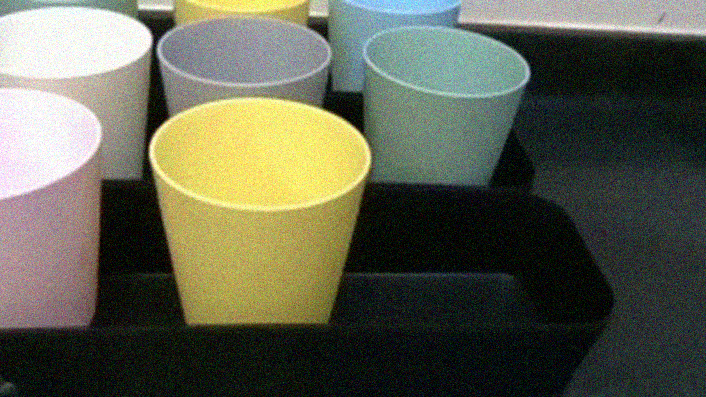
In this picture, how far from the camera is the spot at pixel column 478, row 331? 27.0 centimeters or so.
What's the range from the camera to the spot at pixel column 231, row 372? About 27.3 centimeters from the camera.
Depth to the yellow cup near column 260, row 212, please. It's roughly 24.1 centimeters from the lens.
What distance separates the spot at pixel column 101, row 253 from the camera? I'd estimate 33.5 centimeters.
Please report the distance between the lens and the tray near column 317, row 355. The depth is 27.1 centimeters.
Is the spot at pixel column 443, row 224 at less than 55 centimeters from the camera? yes
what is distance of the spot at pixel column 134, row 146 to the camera Looks like 35.4 centimeters.
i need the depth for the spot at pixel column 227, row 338 26.3 centimeters.
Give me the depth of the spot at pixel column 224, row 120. It's about 29.2 centimeters away.
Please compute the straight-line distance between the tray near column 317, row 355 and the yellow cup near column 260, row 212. It's about 6.1 centimeters.
